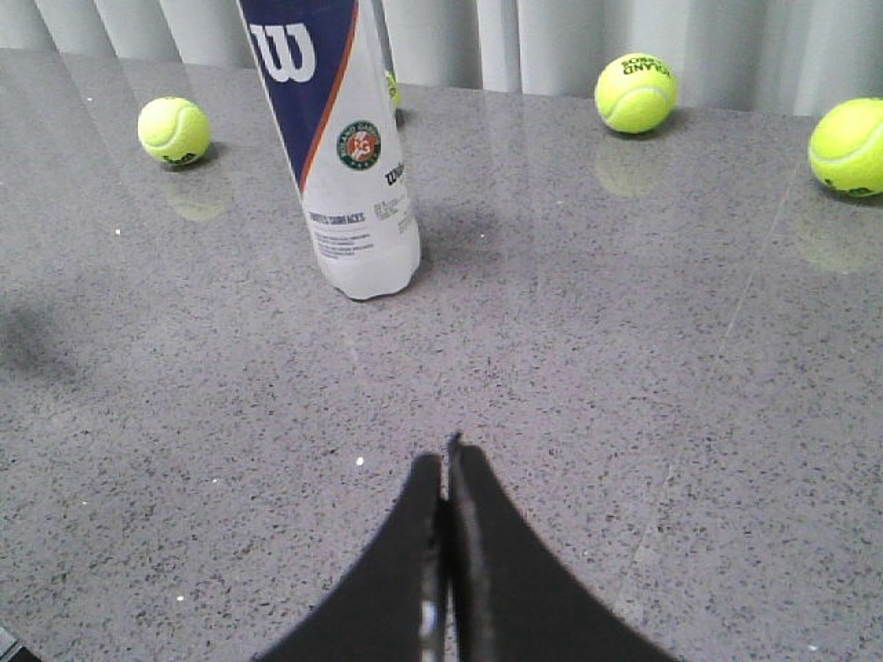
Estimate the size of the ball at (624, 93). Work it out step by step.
True size ~ 6.8 cm
Edge pixels: (595, 93), (676, 93)
Size in the image = 676 - 595 = 81 px
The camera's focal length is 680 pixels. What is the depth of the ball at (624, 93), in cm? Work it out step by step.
Depth = focal length * true size / size in the image = 680 * 6.8 / 81 = 57.1 cm
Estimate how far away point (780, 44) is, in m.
0.597
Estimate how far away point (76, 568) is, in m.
0.335
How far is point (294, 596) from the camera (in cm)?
30.8
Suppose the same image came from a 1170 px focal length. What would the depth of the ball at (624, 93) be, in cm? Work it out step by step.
Depth = focal length * true size / size in the image = 1170 * 6.8 / 81 = 98.2 cm
